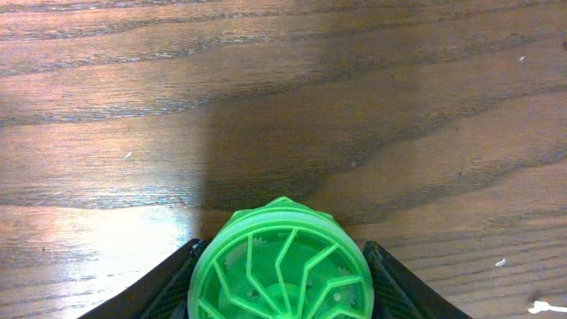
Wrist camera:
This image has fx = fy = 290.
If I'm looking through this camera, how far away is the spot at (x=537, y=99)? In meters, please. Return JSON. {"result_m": 0.102}
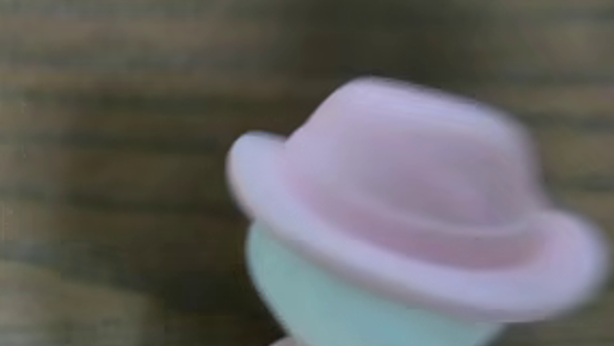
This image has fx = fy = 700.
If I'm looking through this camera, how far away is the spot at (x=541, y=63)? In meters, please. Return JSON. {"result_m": 0.170}
